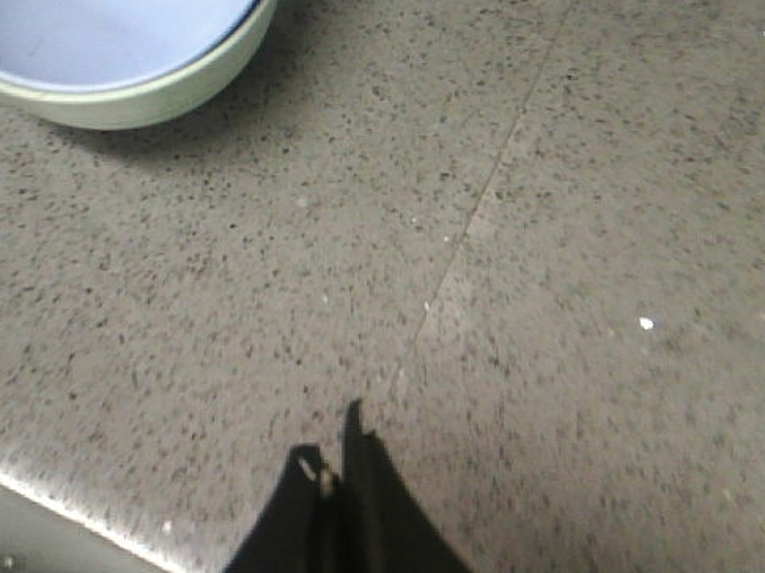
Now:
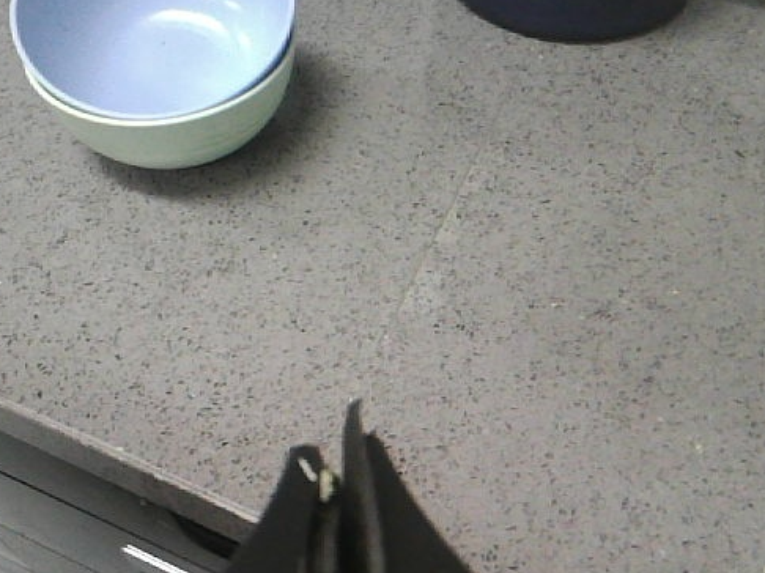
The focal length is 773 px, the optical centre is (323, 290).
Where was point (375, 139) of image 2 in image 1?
[394, 68]
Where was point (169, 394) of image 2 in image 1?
[137, 448]
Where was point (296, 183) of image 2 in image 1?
[290, 139]
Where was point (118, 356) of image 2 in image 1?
[72, 394]
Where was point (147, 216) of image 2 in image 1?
[97, 187]
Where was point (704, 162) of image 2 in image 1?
out of view
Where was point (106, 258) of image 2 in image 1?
[49, 251]
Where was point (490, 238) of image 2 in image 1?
[537, 230]
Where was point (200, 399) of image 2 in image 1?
[174, 458]
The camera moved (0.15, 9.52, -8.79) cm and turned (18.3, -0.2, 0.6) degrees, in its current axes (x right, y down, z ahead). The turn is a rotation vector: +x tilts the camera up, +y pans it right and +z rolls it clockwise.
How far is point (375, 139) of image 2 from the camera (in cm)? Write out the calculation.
Match in image 1: (394, 68)
Lens distortion: small
With the camera's turn undone = (394, 68) rotated by (-18.3, 0.2, -0.6) degrees = (393, 320)
Parallax in y = 320 - 139 = 181 px
Pixels from centre = 320 - 290 = 30 px
Depth = (focal length × move down - pixels from centre × move ahead) / parallax = (773 × 9.52 - 30 × (-8.79)) / 181 = (7358.96 - (-263.7)) / 181 = 7622.66 / 181 = 42.1 cm
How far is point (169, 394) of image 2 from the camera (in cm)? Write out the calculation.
Match in image 1: (137, 448)
Lens distortion: small
With the camera's turn undone = (137, 448) rotated by (-18.3, 0.2, -0.6) degrees = (119, 736)
Parallax in y = 736 - 394 = 342 px
Pixels from centre = 736 - 290 = 446 px
Depth = (focal length × move down - pixels from centre × move ahead) / parallax = (773 × 9.52 - 446 × (-8.79)) / 342 = (7358.96 - (-3920.34)) / 342 = 11279.3 / 342 = 33.0 cm
